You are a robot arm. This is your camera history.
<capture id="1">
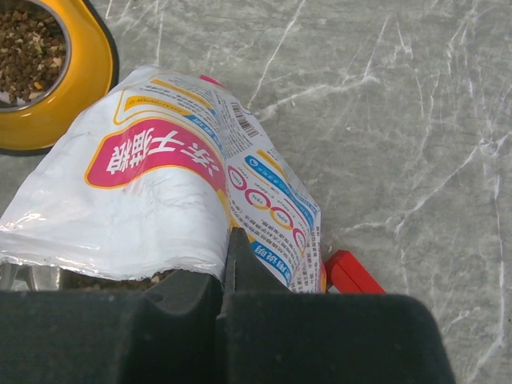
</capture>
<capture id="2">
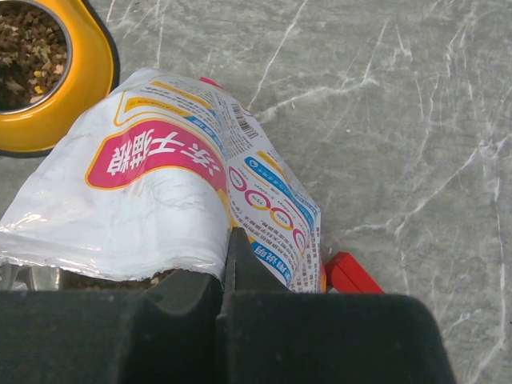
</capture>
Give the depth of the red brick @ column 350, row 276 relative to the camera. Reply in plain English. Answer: The depth is 39.1 cm.
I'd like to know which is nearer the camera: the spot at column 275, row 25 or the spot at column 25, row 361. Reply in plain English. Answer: The spot at column 25, row 361.
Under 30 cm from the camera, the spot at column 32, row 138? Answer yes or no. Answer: no
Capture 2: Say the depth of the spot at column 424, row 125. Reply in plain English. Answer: About 46.0 cm from the camera.
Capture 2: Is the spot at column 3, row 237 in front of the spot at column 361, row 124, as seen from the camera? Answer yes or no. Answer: yes
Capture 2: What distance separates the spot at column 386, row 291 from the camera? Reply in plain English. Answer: Depth: 42.4 cm.
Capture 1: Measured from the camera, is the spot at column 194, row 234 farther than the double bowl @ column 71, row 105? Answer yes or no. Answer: no
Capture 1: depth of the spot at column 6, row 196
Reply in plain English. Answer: Roughly 39.4 cm.
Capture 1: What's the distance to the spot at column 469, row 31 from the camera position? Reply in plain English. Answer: I'd estimate 48.3 cm.
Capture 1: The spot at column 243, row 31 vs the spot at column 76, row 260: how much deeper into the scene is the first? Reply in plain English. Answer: By about 31.3 cm.
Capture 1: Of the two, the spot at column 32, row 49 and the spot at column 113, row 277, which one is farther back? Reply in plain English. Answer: The spot at column 32, row 49 is further.
